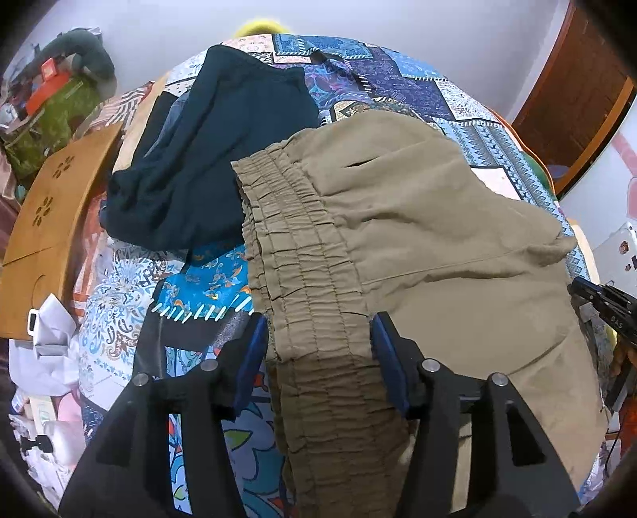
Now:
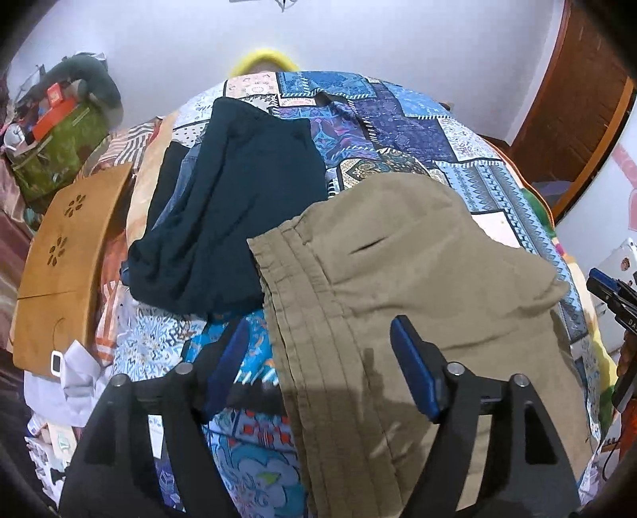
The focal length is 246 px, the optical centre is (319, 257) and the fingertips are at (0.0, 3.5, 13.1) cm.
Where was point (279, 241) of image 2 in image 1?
[265, 160]
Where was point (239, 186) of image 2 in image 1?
[227, 124]
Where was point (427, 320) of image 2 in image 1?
[428, 237]
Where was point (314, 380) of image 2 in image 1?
[296, 292]
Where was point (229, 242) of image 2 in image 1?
[212, 174]
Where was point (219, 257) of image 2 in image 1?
[201, 189]
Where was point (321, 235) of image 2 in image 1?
[311, 156]
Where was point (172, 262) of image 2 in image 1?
[150, 192]
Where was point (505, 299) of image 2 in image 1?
[513, 236]
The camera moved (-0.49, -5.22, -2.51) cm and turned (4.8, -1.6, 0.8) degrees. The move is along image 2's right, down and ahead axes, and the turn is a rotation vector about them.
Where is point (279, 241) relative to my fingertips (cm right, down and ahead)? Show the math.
In image 1: (265, 160)
Lens distortion: too large to triangulate
Estimated depth ≈ 23.1 cm
Right of the camera = (x - centre x) × depth / focal length = (279 - 319) × 23.1 / 246 = -3.8 cm
Down from the camera = (y - centre y) × depth / focal length = (241 - 257) × 23.1 / 246 = -1.5 cm
Offset = (right, down, depth) - fingertips = (-3.8, -1.5, 23.1) - (0.0, 3.5, 13.1) = (-3.8, -5.0, 10.0) cm
Between the fingers? no
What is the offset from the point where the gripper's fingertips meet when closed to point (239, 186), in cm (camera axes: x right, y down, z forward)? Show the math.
In image 1: (227, 124)
Lens distortion: too large to triangulate
Estimated depth ≈ 30.5 cm
Right of the camera ≈ -10.6 cm
Down from the camera ≈ -9.3 cm
Offset = (right, down, depth) - fingertips = (-10.6, -9.3, 30.5) - (0.0, 3.5, 13.1) = (-10.6, -12.8, 17.4) cm
Between the fingers? no
